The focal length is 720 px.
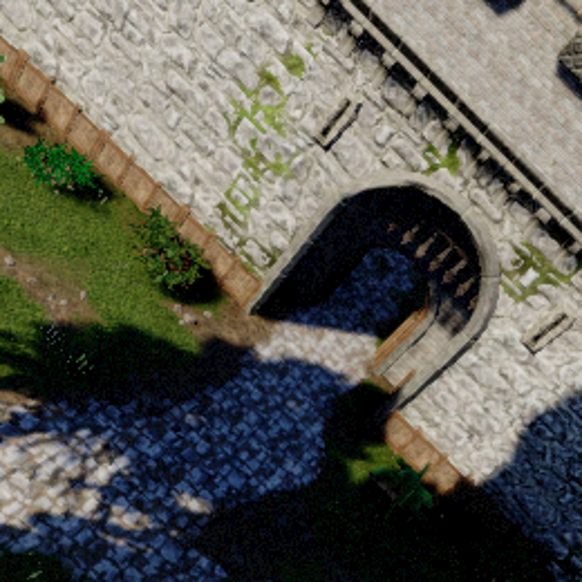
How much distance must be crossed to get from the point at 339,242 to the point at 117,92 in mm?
7349

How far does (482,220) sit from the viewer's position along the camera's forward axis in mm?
17641

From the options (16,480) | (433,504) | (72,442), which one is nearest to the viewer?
(16,480)

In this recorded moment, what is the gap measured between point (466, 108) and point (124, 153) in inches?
386

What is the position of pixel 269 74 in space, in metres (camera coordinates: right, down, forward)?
(-0.45, -5.16, 18.97)

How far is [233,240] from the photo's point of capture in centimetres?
2092

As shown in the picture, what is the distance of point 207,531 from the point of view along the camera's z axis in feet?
49.1

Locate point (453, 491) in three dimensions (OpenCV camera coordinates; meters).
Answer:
(4.80, 5.96, 20.22)

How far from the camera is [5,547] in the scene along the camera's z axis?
12.4 meters

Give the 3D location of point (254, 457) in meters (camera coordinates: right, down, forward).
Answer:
(-0.90, 4.17, 17.32)

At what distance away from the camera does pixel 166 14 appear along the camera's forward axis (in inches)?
774

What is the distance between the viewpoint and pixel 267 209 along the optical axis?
66.1 ft

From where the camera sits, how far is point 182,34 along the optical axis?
1965cm

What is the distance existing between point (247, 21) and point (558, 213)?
882 cm

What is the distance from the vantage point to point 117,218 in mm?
20880

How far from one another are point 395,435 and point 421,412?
1.11 metres

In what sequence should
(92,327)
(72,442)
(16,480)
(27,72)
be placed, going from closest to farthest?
(16,480) < (72,442) < (92,327) < (27,72)

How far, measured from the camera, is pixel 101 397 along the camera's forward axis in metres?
16.0

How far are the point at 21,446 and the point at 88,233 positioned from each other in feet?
23.5

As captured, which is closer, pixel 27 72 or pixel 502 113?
pixel 502 113

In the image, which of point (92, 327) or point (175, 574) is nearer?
point (175, 574)

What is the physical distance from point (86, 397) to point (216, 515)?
3.83 m

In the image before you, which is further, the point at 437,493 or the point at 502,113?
the point at 437,493
